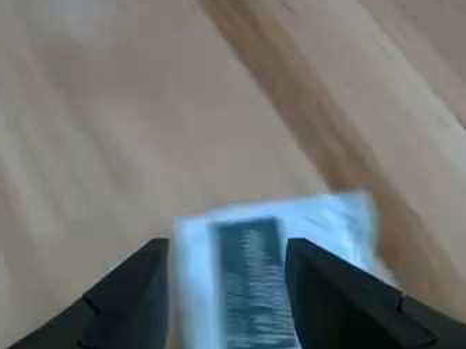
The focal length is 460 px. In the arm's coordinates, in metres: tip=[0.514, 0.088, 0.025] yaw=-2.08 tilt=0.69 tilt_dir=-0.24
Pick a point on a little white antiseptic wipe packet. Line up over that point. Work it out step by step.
Little white antiseptic wipe packet: pixel (240, 339)
Where the gripper would land: (244, 266)
Offset right in the image ~ -0.002 m
Offset up in the image ~ -0.019 m
Image right, in the arm's axes = (cos(yaw), sin(yaw)) = (cos(-2.08), sin(-2.08)) = (-0.487, -0.873)
Image up, in the arm's axes = (-sin(yaw), cos(yaw)) = (0.873, -0.487)
Move = offset right * image right + offset up * image up = -0.002 * (-0.487, -0.873) + (-0.019) * (0.873, -0.487) = (-0.016, 0.011) m
Target = tip + move = (0.514, 0.088) + (-0.016, 0.011) = (0.498, 0.099) m
Length of the move = sqrt((-0.016)**2 + 0.011**2) = 0.019 m
Lined up to begin with (within 0.02 m)? 0.019 < 0.02, so yes
